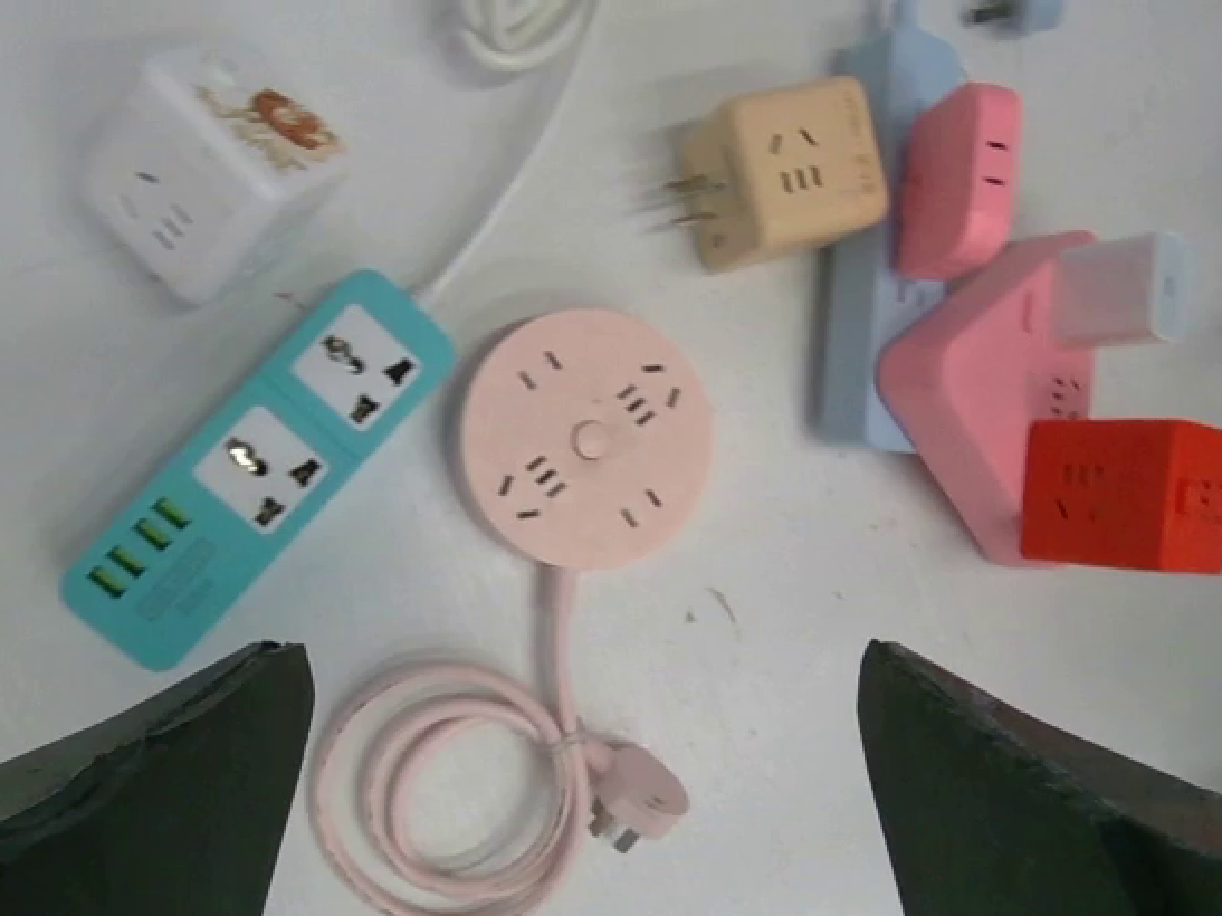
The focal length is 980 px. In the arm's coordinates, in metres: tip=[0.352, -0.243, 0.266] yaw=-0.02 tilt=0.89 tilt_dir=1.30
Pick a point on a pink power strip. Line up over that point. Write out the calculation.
Pink power strip: at (981, 374)
Going straight down, the gripper lands at: (398, 572)
Offset right in the image ~ 0.228 m
Offset up in the image ~ 0.081 m
Image right, in the arm's axes = (cos(yaw), sin(yaw)) = (cos(-0.02), sin(-0.02)) = (1.000, -0.020)
Image up, in the arm's axes = (-sin(yaw), cos(yaw)) = (0.020, 1.000)
Move = offset right * image right + offset up * image up = 0.228 * (1.000, -0.020) + 0.081 * (0.020, 1.000) = (0.230, 0.076) m
Goal = tip + move = (0.352, -0.243) + (0.230, 0.076) = (0.582, -0.167) m
Length of the move = sqrt(0.230**2 + 0.076**2) = 0.242 m
Lined up before moving (within 0.02 m)? 0.242 >= 0.02, so no
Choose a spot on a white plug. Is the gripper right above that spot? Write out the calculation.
White plug: at (217, 161)
Going straight down, the gripper lands at: (398, 572)
Offset right in the image ~ -0.061 m
Offset up in the image ~ 0.129 m
Image right, in the arm's axes = (cos(yaw), sin(yaw)) = (cos(-0.02), sin(-0.02)) = (1.000, -0.020)
Image up, in the arm's axes = (-sin(yaw), cos(yaw)) = (0.020, 1.000)
Move = offset right * image right + offset up * image up = -0.061 * (1.000, -0.020) + 0.129 * (0.020, 1.000) = (-0.058, 0.130) m
Goal = tip + move = (0.352, -0.243) + (-0.058, 0.130) = (0.294, -0.113) m
Length of the move = sqrt((-0.058)**2 + 0.130**2) = 0.142 m
Lined up (within 0.02 m)? 0.142 >= 0.02, so no
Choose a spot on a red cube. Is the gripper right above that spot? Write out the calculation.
Red cube: at (1124, 479)
Going straight down, the gripper lands at: (398, 572)
Offset right in the image ~ 0.271 m
Offset up in the image ~ 0.037 m
Image right, in the arm's axes = (cos(yaw), sin(yaw)) = (cos(-0.02), sin(-0.02)) = (1.000, -0.020)
Image up, in the arm's axes = (-sin(yaw), cos(yaw)) = (0.020, 1.000)
Move = offset right * image right + offset up * image up = 0.271 * (1.000, -0.020) + 0.037 * (0.020, 1.000) = (0.272, 0.032) m
Goal = tip + move = (0.352, -0.243) + (0.272, 0.032) = (0.624, -0.211) m
Length of the move = sqrt(0.272**2 + 0.032**2) = 0.274 m
Lined up (within 0.02 m)? 0.274 >= 0.02, so no
